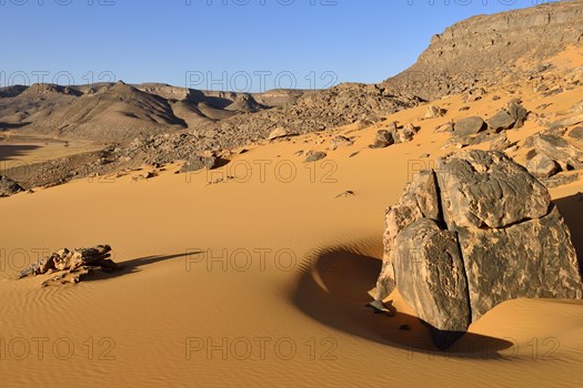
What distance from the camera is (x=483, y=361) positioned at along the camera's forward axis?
667 cm

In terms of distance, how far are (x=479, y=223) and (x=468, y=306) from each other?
1633 mm

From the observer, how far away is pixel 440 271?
337 inches

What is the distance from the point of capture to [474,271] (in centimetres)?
865

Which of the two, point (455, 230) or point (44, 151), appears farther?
point (44, 151)

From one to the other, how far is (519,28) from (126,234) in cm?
6630

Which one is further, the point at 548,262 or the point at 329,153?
the point at 329,153

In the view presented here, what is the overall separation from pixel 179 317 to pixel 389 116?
28016 millimetres

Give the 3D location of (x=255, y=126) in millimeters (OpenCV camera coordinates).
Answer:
(-3218, -6086, 41505)

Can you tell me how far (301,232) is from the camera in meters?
16.1

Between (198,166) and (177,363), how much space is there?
24146mm

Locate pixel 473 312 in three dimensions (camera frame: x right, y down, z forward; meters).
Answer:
(3.45, 2.24, 8.58)

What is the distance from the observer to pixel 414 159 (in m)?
23.2

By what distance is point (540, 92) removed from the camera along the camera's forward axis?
26.4 meters

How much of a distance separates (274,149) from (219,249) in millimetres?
18034

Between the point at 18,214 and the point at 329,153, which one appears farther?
the point at 329,153

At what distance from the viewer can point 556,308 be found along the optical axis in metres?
8.53

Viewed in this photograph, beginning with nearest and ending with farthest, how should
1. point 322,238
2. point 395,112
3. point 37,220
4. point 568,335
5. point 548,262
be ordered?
point 568,335, point 548,262, point 322,238, point 37,220, point 395,112

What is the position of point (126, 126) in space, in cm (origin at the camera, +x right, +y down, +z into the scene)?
(-2754, -1118, 7637)

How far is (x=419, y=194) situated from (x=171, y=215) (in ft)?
44.4

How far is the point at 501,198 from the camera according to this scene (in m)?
9.08

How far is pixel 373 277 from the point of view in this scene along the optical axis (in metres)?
12.8

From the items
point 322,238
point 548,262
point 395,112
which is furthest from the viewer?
point 395,112
